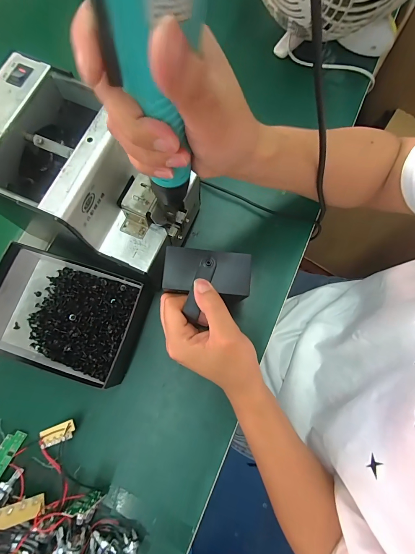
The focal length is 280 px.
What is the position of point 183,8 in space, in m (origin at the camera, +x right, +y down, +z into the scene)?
(-0.009, -0.101, 0.110)

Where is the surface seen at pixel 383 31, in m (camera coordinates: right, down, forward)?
(0.245, -0.340, 0.408)

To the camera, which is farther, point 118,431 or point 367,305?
point 367,305

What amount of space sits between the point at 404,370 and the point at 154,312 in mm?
272

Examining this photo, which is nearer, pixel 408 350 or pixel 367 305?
pixel 408 350

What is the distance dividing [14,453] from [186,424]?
0.184 meters

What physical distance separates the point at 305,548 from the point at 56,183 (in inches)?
16.15

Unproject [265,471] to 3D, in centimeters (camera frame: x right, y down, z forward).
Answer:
(5.8, 19.6, 28.2)

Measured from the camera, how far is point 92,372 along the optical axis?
30.2 centimetres

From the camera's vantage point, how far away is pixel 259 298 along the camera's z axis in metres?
0.356

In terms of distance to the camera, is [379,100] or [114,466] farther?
[379,100]

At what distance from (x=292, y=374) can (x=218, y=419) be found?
0.149 meters

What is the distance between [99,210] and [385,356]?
334 millimetres

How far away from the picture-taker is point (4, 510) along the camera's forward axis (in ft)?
0.842

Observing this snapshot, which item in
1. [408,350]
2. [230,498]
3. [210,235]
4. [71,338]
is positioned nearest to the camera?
[408,350]

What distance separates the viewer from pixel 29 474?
28.7 cm

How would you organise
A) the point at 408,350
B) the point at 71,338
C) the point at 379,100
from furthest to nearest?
the point at 379,100 > the point at 71,338 > the point at 408,350

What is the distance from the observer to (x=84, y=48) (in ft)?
0.415

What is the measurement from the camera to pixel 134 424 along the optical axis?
306 mm

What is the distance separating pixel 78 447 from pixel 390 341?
0.354 metres

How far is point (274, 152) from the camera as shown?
209 mm

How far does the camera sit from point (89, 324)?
0.322 metres

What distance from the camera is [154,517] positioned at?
0.939 ft
